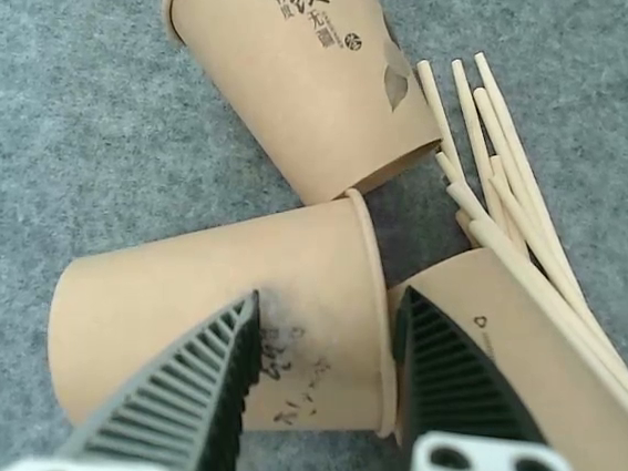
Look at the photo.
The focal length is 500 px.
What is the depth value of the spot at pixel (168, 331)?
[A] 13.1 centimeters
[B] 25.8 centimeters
A
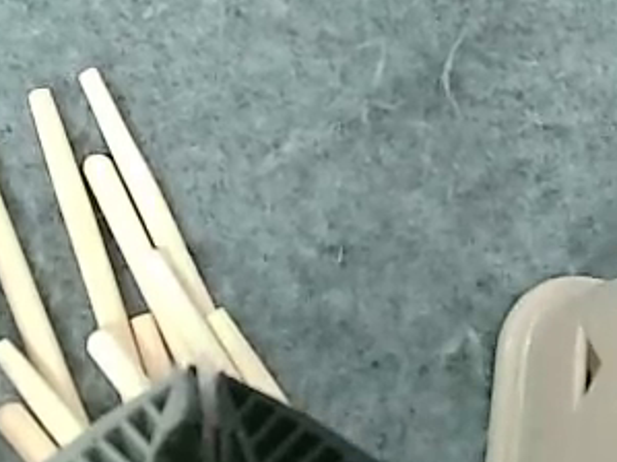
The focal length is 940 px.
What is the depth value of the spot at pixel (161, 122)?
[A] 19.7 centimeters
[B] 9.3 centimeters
A
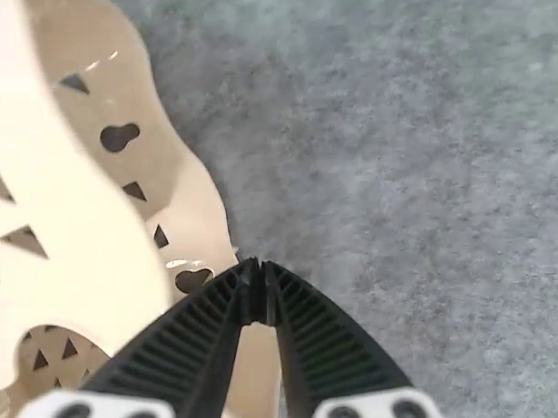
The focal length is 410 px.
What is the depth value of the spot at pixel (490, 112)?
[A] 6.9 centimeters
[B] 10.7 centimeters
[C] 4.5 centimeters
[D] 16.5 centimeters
D
